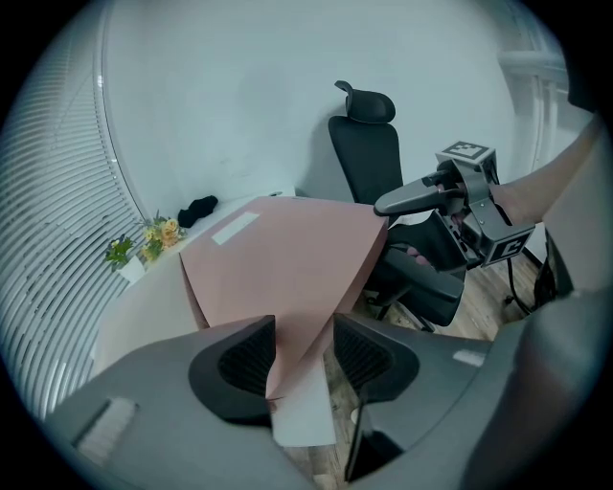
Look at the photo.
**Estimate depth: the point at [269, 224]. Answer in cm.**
18.3 centimeters.

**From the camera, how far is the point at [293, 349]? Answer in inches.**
3.6 inches.

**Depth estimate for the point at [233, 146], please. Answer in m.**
0.564 meters.

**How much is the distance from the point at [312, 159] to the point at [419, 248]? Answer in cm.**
65.6 centimeters.

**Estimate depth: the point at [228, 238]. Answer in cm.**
18.5 centimeters.

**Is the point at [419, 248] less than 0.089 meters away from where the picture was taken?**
No.

